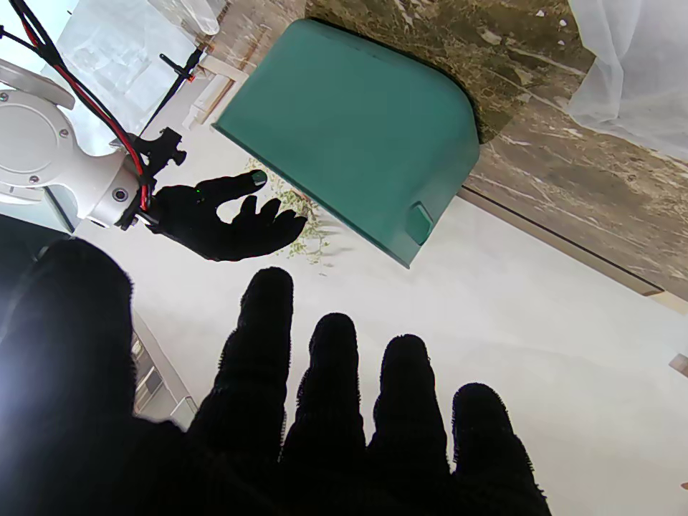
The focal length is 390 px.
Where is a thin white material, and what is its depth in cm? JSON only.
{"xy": [663, 95], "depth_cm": 19.0}
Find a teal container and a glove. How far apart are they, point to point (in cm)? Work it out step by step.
Teal container: pixel (344, 113), depth ≈ 33.7 cm
Glove: pixel (258, 233), depth ≈ 43.6 cm
Gap across the image ≈ 12.8 cm
Depth gap = 43.6 - 33.7 = 9.9 cm
Total distance = sqrt(gap across the image^2 + depth gap^2) = sqrt(12.8^2 + 9.9^2) = 16.2 cm
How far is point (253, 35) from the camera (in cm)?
58.9
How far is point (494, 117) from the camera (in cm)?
33.1
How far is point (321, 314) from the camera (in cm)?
73.4
